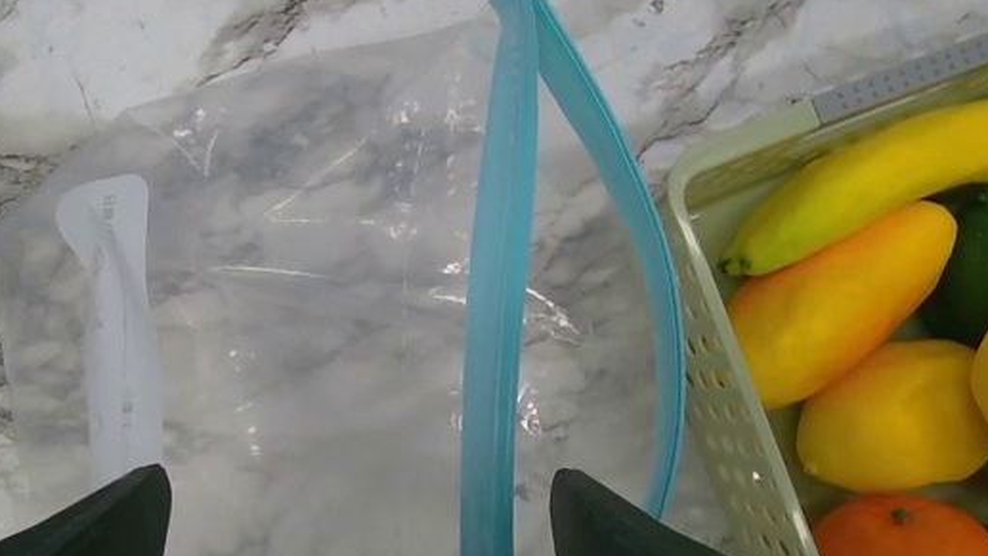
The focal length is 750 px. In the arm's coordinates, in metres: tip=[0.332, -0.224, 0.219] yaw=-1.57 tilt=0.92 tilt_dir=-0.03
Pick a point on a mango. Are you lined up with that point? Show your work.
Mango: at (813, 318)
Spot straight below the gripper: (359, 449)
Gap right in the picture ≈ 0.181 m
Gap up in the picture ≈ 0.054 m
Picture right, in the arm's axes = (cos(yaw), sin(yaw)) = (cos(-1.57), sin(-1.57)) = (0.001, -1.000)
Picture up, in the arm's axes = (-sin(yaw), cos(yaw)) = (1.000, 0.001)
Move = gap right × picture right + gap up × picture up = 0.181 × (0.001, -1.000) + 0.054 × (1.000, 0.001) = (0.054, -0.181) m
Target = tip + move = (0.332, -0.224) + (0.054, -0.181) = (0.386, -0.405) m
Distance to move = √(0.054² + (-0.181)²) = 0.189 m
Lined up (within 0.02 m)? 0.189 ≥ 0.02, so no
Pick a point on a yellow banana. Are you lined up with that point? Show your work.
Yellow banana: at (941, 149)
Spot straight below the gripper: (359, 449)
Gap right in the picture ≈ 0.229 m
Gap up in the picture ≈ 0.119 m
Picture right, in the arm's axes = (cos(yaw), sin(yaw)) = (cos(-1.57), sin(-1.57)) = (0.001, -1.000)
Picture up, in the arm's axes = (-sin(yaw), cos(yaw)) = (1.000, 0.001)
Move = gap right × picture right + gap up × picture up = 0.229 × (0.001, -1.000) + 0.119 × (1.000, 0.001) = (0.119, -0.229) m
Target = tip + move = (0.332, -0.224) + (0.119, -0.229) = (0.451, -0.453) m
Distance to move = √(0.119² + (-0.229)²) = 0.258 m
Lined up (within 0.02 m)? 0.258 ≥ 0.02, so no
